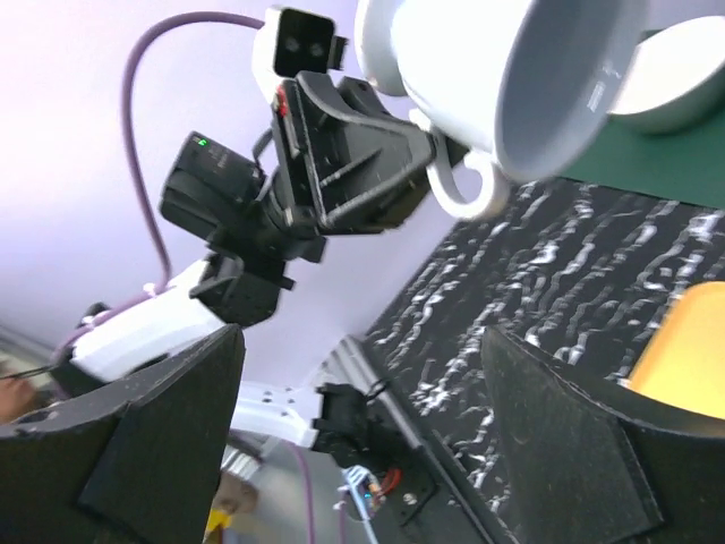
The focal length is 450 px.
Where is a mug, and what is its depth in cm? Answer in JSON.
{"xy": [517, 78], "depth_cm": 14.4}
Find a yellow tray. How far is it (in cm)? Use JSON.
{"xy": [677, 371], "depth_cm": 41.9}
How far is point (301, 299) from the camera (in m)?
0.84
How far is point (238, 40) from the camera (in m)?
0.65
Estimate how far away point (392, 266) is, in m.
0.86
